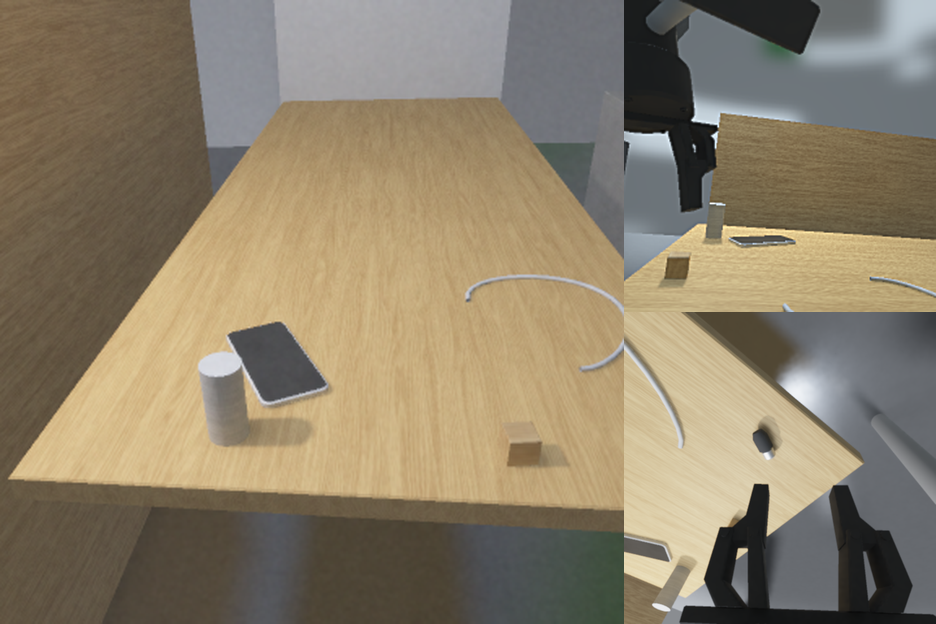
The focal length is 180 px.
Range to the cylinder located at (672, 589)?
The cylinder located at (672, 589) sits 16.4 inches from the camera.
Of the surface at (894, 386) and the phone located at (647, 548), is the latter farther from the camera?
No.
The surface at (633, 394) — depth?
The camera sees the surface at (633, 394) at a depth of 8.5 inches.
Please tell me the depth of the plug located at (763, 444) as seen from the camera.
The depth of the plug located at (763, 444) is 8.1 inches.
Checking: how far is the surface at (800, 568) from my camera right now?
The surface at (800, 568) is at a depth of 83.3 inches.
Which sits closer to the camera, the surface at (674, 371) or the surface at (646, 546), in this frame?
Between the surface at (674, 371) and the surface at (646, 546), the lens is nearest to the surface at (674, 371).
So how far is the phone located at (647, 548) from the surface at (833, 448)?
Going straight from the phone located at (647, 548) to the surface at (833, 448) covers 18.6 inches.
